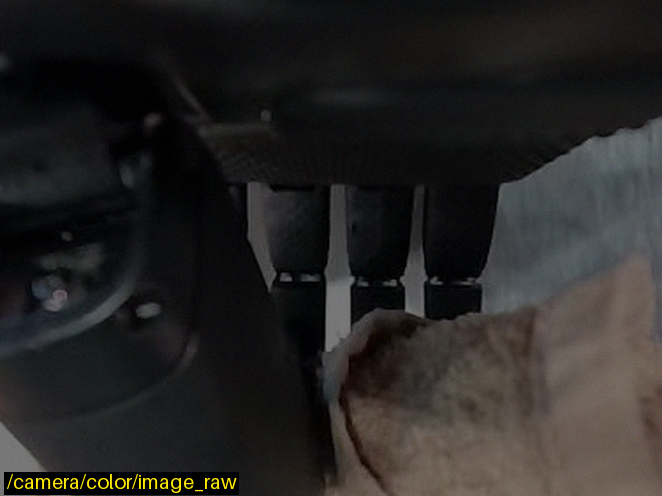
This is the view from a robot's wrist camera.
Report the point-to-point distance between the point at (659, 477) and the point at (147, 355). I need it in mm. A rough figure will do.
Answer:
89
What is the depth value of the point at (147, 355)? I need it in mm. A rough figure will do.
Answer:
61
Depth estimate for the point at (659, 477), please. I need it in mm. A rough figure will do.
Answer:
90
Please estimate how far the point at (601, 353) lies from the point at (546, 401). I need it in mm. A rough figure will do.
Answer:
13
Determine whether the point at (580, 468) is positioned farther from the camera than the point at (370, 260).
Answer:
No.
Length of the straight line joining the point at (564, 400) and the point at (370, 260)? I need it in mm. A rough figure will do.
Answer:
55
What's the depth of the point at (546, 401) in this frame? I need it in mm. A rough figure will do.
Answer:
97
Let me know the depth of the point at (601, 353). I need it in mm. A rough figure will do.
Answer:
98
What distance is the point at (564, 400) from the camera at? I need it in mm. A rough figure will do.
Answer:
97
